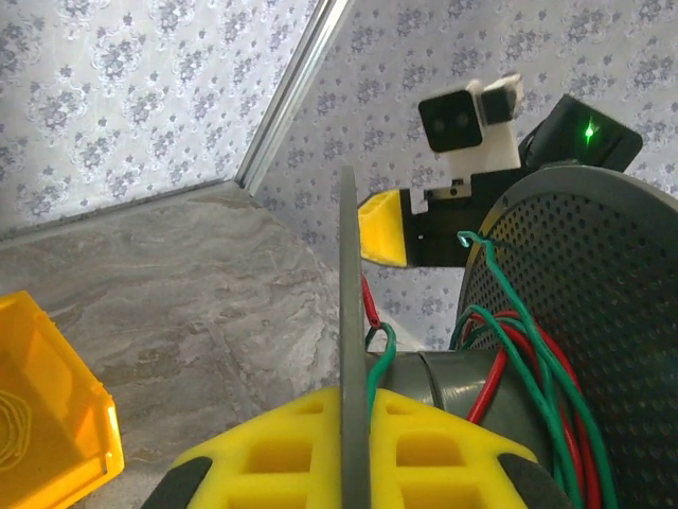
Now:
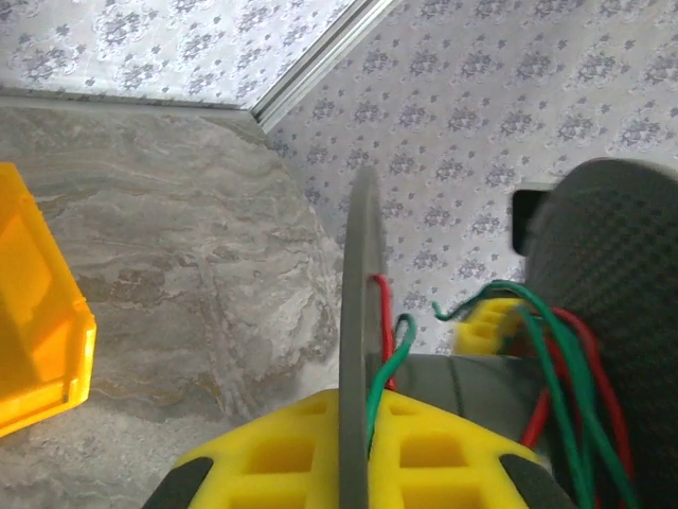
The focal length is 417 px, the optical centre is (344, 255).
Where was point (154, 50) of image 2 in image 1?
[128, 160]
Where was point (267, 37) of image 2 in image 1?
[223, 115]
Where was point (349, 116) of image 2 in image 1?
[319, 156]
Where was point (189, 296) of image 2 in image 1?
[204, 359]
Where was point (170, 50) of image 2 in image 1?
[141, 155]
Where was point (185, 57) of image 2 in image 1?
[157, 156]
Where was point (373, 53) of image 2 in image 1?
[322, 96]
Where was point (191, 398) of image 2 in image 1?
hidden
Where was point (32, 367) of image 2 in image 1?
[76, 451]
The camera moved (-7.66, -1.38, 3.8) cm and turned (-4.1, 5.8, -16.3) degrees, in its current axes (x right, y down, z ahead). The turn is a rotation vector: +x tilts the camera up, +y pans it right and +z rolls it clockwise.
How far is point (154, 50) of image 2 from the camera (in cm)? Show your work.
In image 1: (128, 160)
Lens distortion: small
With the camera's turn undone = (128, 160) rotated by (4.1, -5.8, 16.3) degrees = (109, 53)
Disparity in x = 109 - 154 = -45 px
Pixels from centre = 109 - 344 = -235 px
Depth = (focal length × move right - pixels from centre × move ahead) / disparity = (417 × (-7.66) - (-235) × 3.8) / (-45) = (-3194.22 - (-893)) / (-45) = -2301.22 / (-45) = 51.1 cm
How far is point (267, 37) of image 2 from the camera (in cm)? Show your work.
In image 1: (223, 115)
Lens distortion: small
With the camera's turn undone = (223, 115) rotated by (4.1, -5.8, 16.3) degrees = (224, 40)
Disparity in x = 224 - 267 = -43 px
Pixels from centre = 224 - 344 = -120 px
Depth = (focal length × move right - pixels from centre × move ahead) / disparity = (417 × (-7.66) - (-120) × 3.8) / (-43) = (-3194.22 - (-456)) / (-43) = -2738.22 / (-43) = 63.7 cm
